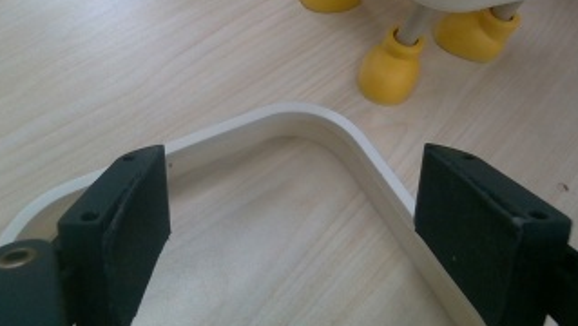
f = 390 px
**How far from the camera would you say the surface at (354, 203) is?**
around 21.4 cm

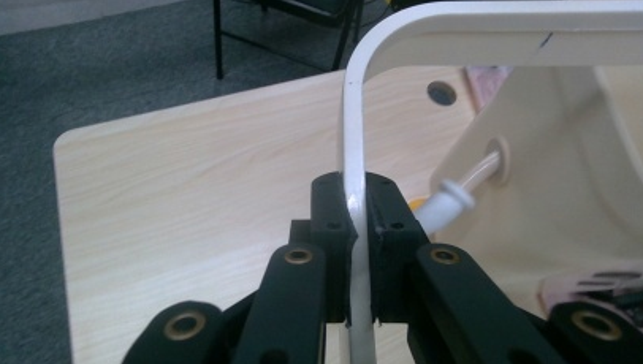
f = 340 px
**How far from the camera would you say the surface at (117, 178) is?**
around 41.9 cm

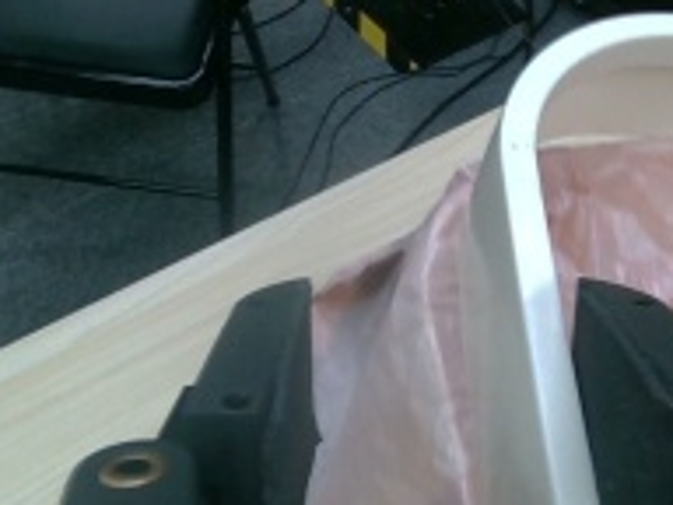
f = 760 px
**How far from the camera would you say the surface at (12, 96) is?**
around 146.2 cm

